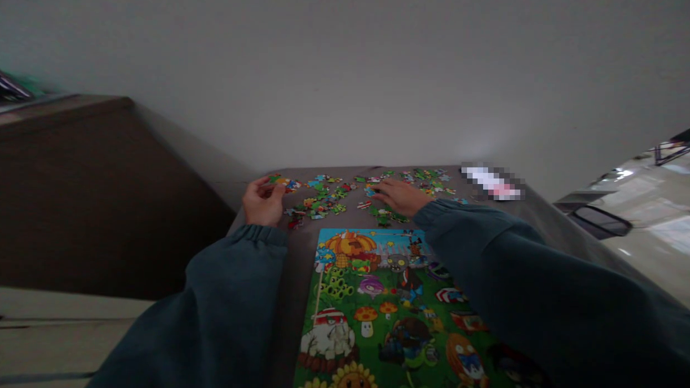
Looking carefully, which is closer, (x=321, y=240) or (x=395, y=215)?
(x=321, y=240)

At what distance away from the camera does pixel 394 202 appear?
31.2 cm

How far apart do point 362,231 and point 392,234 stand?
0.189 ft

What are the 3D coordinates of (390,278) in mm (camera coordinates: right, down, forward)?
(70, 173, 268)

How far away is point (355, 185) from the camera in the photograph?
44.5 centimetres

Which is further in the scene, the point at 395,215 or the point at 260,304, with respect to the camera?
the point at 395,215

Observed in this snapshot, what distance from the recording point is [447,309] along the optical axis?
236 millimetres

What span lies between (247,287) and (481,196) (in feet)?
1.705

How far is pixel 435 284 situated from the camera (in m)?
0.264

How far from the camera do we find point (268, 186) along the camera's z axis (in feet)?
1.152

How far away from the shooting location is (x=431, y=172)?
1.621 ft

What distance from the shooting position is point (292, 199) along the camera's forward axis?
40.8 centimetres

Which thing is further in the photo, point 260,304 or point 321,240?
point 321,240

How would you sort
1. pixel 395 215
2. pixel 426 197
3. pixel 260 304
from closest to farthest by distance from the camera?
1. pixel 260 304
2. pixel 426 197
3. pixel 395 215

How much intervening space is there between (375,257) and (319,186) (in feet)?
0.819

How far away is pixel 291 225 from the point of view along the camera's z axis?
0.349 m

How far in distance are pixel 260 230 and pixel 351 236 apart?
15.4 cm

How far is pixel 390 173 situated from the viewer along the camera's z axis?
493 millimetres

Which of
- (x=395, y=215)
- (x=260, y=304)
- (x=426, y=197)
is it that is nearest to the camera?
(x=260, y=304)

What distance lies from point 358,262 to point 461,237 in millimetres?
161

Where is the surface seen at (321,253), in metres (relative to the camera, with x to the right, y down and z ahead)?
(-0.039, 0.134, 0.300)

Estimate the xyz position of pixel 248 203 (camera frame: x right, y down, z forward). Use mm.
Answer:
(-160, 21, 302)

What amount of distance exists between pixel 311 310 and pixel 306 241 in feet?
0.416
